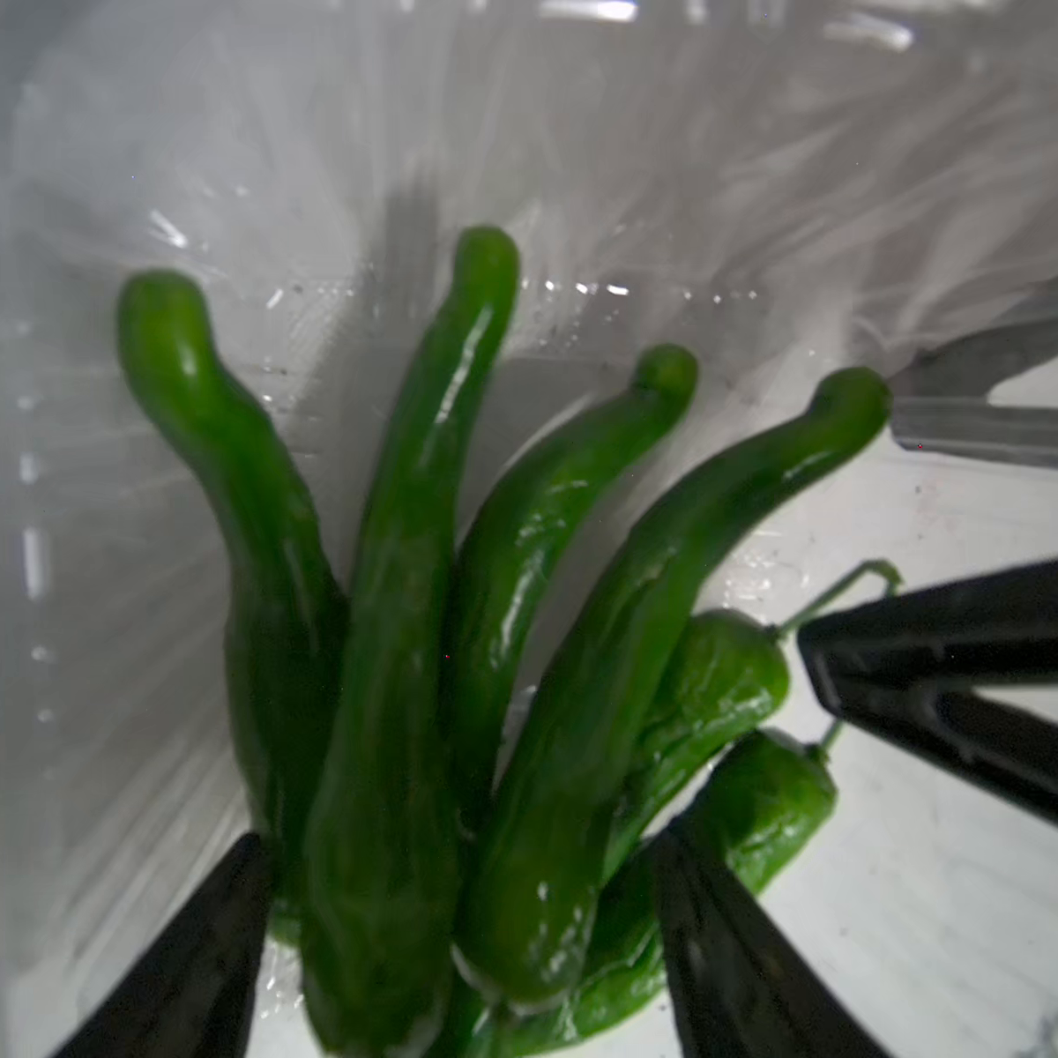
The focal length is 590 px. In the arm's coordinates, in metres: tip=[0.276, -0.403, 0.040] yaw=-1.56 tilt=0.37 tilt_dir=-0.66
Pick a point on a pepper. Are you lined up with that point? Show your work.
Pepper: at (383, 883)
Spot straight below the gripper: (454, 854)
Error right in the picture ≈ -0.013 m
Error up in the picture ≈ 0.012 m (measured parallel to the ground, though from here the point appears below the landing spot)
Picture right, in the arm's axes = (cos(yaw), sin(yaw)) = (cos(-1.56), sin(-1.56)) = (0.011, -1.000)
Picture up, in the arm's axes = (-sin(yaw), cos(yaw)) = (1.000, 0.011)
Move = error right × picture right + error up × picture up = -0.013 × (0.011, -1.000) + 0.012 × (1.000, 0.011) = (0.012, 0.013) m
Target = tip + move = (0.276, -0.403) + (0.012, 0.013) = (0.288, -0.390) m
Length of the move = √(0.012² + 0.013²) = 0.018 m
Lined up (within 0.02 m)? 0.018 < 0.02, so yes
